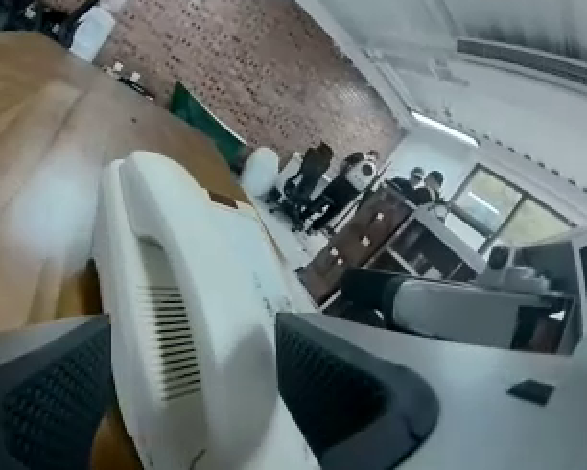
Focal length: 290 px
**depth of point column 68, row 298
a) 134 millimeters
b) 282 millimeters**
a

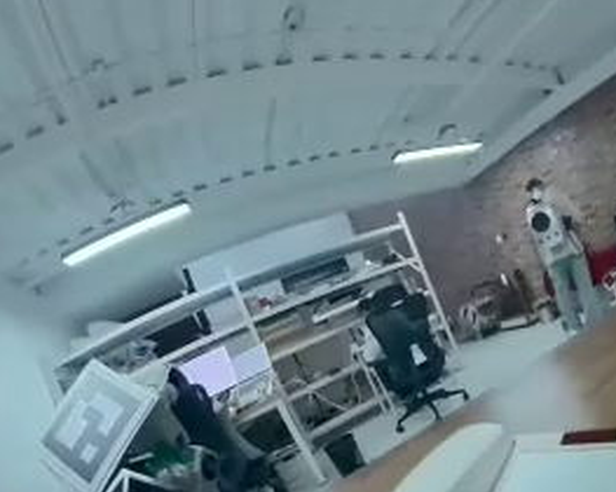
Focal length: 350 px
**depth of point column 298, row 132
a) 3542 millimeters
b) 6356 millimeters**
a

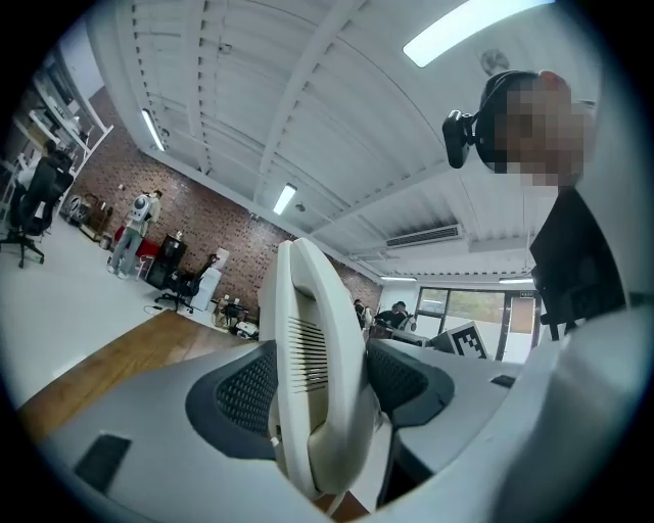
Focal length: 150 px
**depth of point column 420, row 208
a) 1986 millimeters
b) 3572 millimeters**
a

